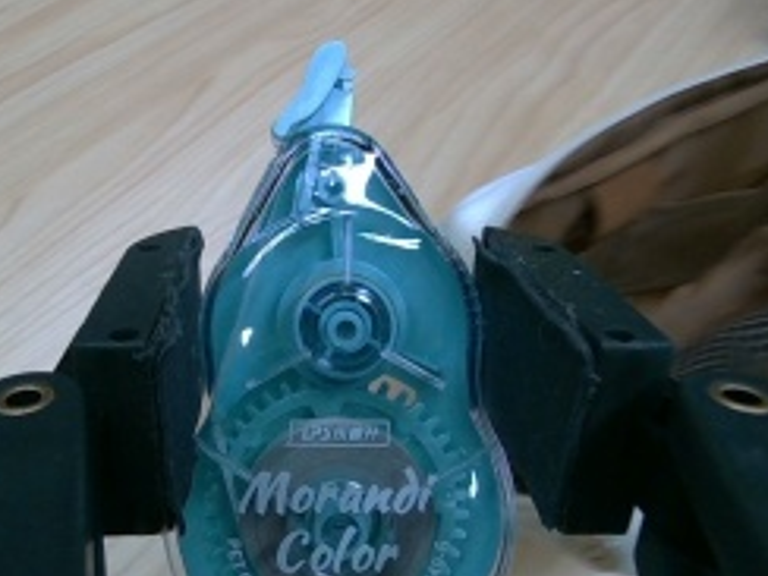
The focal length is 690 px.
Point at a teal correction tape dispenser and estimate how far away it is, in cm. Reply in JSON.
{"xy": [341, 549], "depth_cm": 8.3}
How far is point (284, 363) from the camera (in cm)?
9.0
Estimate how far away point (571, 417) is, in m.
0.08
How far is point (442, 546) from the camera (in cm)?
8.5
